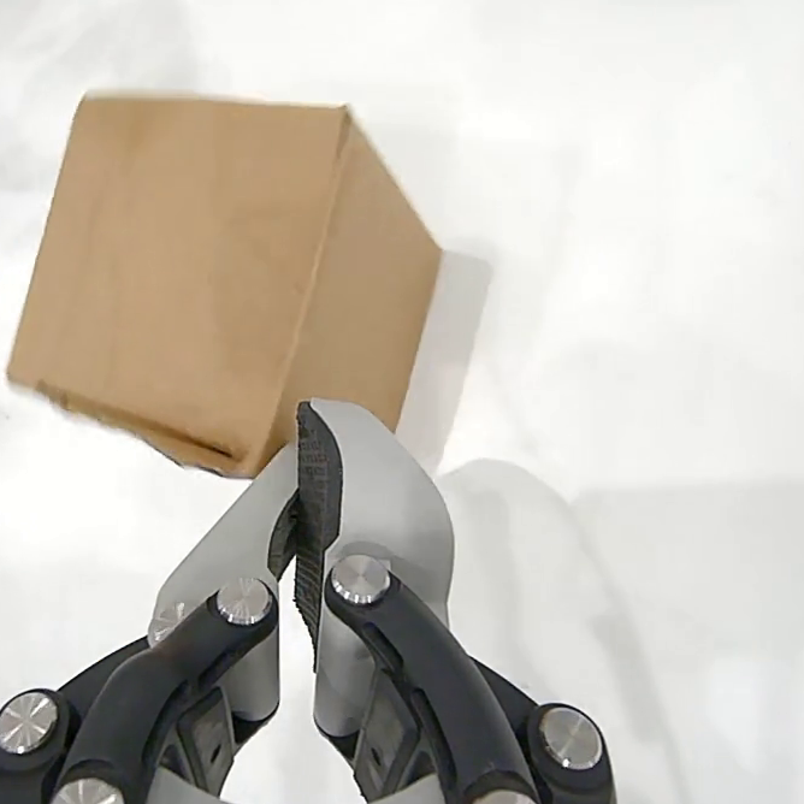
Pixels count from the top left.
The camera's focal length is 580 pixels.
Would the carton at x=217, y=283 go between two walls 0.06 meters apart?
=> no
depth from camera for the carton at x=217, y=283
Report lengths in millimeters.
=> 130
